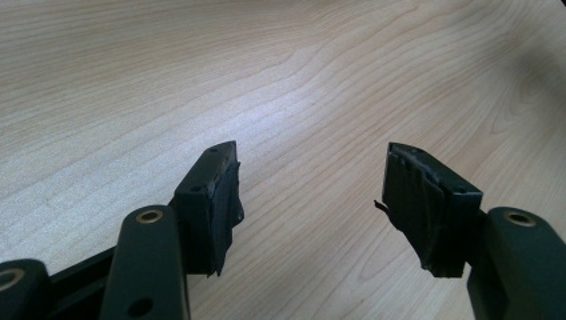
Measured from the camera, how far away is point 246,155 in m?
0.15

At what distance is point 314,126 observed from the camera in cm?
17.2

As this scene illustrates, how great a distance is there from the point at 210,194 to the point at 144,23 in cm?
12.5

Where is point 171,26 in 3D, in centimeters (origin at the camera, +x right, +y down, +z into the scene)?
(-6.0, -7.2, 15.5)

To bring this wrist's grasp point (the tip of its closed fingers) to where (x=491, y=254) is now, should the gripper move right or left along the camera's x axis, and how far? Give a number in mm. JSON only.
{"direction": "right", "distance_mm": 35}

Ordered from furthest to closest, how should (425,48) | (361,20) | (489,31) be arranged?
(489,31), (425,48), (361,20)

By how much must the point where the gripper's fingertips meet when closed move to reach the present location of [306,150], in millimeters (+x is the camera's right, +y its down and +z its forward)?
(3, -8, 53)

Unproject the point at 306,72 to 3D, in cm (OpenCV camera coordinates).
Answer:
(1.5, -5.5, 18.3)

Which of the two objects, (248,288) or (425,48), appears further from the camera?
(425,48)

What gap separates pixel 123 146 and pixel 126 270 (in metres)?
0.09

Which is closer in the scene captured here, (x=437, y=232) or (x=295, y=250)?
(x=437, y=232)

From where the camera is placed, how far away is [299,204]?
153mm

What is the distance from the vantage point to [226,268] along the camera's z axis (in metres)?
0.13

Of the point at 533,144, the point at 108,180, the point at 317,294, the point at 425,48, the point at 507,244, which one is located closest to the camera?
the point at 507,244

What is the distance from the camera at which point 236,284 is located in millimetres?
128

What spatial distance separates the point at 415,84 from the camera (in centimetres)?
22.4

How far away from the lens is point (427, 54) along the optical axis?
24.3cm

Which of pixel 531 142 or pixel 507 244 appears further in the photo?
pixel 531 142

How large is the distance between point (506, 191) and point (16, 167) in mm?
303

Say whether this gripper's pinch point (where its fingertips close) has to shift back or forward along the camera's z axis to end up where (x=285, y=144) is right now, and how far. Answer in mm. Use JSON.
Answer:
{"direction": "forward", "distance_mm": 49}

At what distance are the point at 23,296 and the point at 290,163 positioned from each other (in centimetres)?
12.2

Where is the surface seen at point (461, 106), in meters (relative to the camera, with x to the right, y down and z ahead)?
(0.148, -0.045, 0.239)

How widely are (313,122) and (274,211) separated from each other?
6.0 centimetres

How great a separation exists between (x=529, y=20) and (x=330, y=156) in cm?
36.9

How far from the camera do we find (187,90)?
0.484 ft

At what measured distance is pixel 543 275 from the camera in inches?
1.98

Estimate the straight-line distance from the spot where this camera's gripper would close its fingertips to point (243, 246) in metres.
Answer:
0.05
